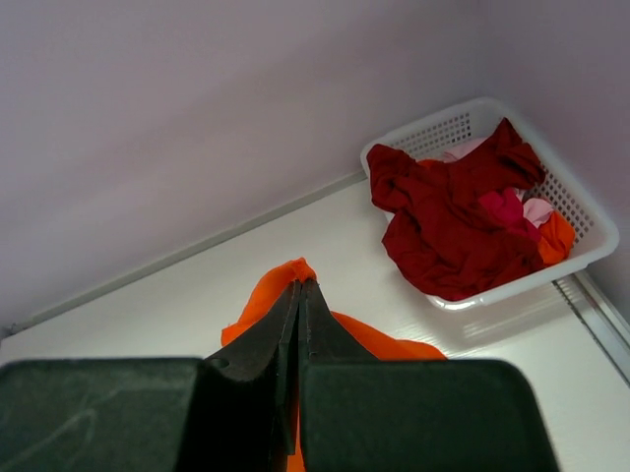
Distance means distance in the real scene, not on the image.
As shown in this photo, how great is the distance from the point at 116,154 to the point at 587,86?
683mm

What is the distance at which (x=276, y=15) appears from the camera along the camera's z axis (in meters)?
0.541

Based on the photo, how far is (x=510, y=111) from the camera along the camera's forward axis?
640 mm

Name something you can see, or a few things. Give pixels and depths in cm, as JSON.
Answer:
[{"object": "white latticed basket", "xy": [581, 246], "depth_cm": 54.1}]

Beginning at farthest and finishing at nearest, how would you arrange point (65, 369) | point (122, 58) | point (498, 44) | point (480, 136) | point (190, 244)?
point (190, 244) → point (480, 136) → point (498, 44) → point (122, 58) → point (65, 369)

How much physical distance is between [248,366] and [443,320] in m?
0.584

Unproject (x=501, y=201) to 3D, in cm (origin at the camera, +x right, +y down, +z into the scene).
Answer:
(27.3, -5.6, 57.4)

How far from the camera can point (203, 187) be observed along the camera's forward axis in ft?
2.467

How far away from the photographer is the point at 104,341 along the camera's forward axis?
0.796 metres

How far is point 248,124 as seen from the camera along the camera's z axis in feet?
2.198

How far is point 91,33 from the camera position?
49.8 cm

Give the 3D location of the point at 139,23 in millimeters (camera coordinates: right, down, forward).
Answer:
(-232, -282, 502)

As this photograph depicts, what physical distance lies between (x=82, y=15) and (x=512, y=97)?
63.0 cm

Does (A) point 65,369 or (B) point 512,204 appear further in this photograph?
(B) point 512,204

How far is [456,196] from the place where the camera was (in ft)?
1.888

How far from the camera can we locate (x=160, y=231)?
81.6 centimetres

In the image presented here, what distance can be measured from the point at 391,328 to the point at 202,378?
0.620 meters

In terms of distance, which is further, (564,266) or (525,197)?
(525,197)
